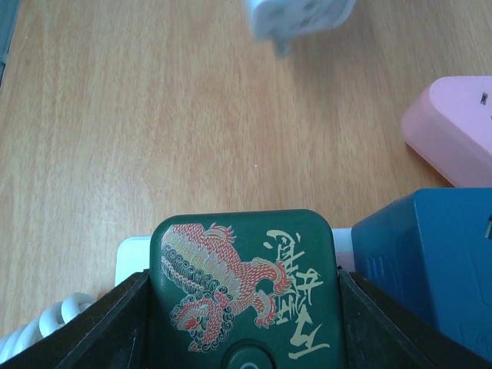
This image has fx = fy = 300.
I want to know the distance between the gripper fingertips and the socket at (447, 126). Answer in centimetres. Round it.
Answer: Around 12 cm.
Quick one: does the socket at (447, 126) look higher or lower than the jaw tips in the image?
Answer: Higher.
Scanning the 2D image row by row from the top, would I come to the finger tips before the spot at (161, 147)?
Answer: No.
